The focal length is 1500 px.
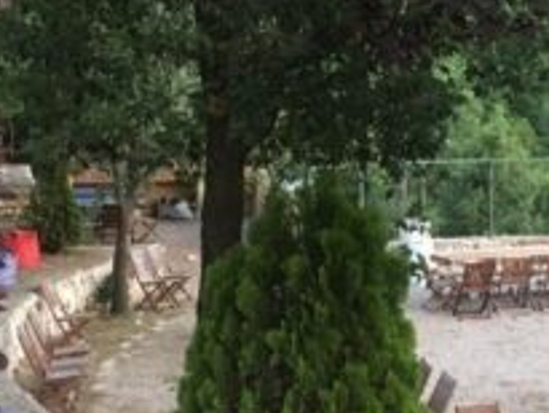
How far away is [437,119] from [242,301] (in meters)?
2.21

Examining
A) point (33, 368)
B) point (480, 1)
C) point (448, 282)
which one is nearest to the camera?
point (480, 1)

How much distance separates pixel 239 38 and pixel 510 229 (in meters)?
20.2

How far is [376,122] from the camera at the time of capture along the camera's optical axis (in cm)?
663

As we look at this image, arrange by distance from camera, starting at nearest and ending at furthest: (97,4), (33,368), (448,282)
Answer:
(97,4) → (33,368) → (448,282)

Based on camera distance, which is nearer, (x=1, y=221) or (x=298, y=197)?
(x=298, y=197)

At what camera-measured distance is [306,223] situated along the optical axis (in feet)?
15.7

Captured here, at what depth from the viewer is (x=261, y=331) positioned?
4779mm

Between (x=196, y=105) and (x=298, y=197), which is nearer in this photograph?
(x=298, y=197)

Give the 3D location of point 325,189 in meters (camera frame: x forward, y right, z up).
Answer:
(4.77, 0.16, 0.06)

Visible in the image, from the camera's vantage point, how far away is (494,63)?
7954mm

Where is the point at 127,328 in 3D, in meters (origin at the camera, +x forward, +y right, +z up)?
(17.01, -1.64, -1.37)

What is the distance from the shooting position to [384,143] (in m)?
6.74

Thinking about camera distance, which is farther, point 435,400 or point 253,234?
point 435,400

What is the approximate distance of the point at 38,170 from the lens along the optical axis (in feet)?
63.9

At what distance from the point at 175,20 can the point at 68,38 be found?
58 cm

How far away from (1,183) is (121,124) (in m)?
12.9

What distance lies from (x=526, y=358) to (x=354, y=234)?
11.9m

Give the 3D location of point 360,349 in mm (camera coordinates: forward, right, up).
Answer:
(4688, 269, -449)

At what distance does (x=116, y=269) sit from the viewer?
18003 millimetres

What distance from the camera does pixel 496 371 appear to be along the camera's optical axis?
1549cm

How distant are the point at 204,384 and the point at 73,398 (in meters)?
8.33

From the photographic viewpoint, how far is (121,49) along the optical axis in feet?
26.1
